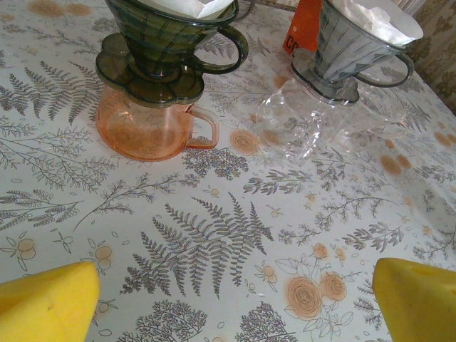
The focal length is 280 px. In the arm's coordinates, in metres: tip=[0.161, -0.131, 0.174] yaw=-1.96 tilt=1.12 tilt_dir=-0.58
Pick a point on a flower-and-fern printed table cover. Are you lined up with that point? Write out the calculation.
Flower-and-fern printed table cover: at (214, 249)
Where the gripper would land if it went straight down: (160, 330)
Error right in the image ~ 0.042 m
Error up in the image ~ 0.071 m
Image right, in the arm's axes = (cos(yaw), sin(yaw)) = (cos(-1.96), sin(-1.96)) = (-0.379, -0.925)
Image up, in the arm's axes = (-sin(yaw), cos(yaw)) = (0.925, -0.379)
Move = error right * image right + error up * image up = 0.042 * (-0.379, -0.925) + 0.071 * (0.925, -0.379) = (0.050, -0.066) m
Target = tip + move = (0.161, -0.131) + (0.050, -0.066) = (0.211, -0.197) m
Distance to move = sqrt(0.050**2 + (-0.066)**2) = 0.083 m
Lined up (within 0.02 m)? 0.083 >= 0.02, so no
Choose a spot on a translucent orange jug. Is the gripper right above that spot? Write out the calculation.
Translucent orange jug: at (146, 132)
Where the gripper would land if it went straight down: (160, 330)
Error right in the image ~ -0.045 m
Error up in the image ~ 0.198 m
Image right, in the arm's axes = (cos(yaw), sin(yaw)) = (cos(-1.96), sin(-1.96)) = (-0.379, -0.925)
Image up, in the arm's axes = (-sin(yaw), cos(yaw)) = (0.925, -0.379)
Move = error right * image right + error up * image up = -0.045 * (-0.379, -0.925) + 0.198 * (0.925, -0.379) = (0.200, -0.033) m
Target = tip + move = (0.161, -0.131) + (0.200, -0.033) = (0.361, -0.164) m
Distance to move = sqrt(0.200**2 + (-0.033)**2) = 0.203 m
Lined up (within 0.02 m)? 0.203 >= 0.02, so no
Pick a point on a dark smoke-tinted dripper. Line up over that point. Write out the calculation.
Dark smoke-tinted dripper: at (160, 43)
Where the gripper would land if it went straight down: (160, 330)
Error right in the image ~ -0.045 m
Error up in the image ~ 0.159 m
Image right, in the arm's axes = (cos(yaw), sin(yaw)) = (cos(-1.96), sin(-1.96)) = (-0.379, -0.925)
Image up, in the arm's axes = (-sin(yaw), cos(yaw)) = (0.925, -0.379)
Move = error right * image right + error up * image up = -0.045 * (-0.379, -0.925) + 0.159 * (0.925, -0.379) = (0.164, -0.019) m
Target = tip + move = (0.161, -0.131) + (0.164, -0.019) = (0.325, -0.150) m
Distance to move = sqrt(0.164**2 + (-0.019)**2) = 0.165 m
Lined up before the move (within 0.02 m)? 0.165 >= 0.02, so no
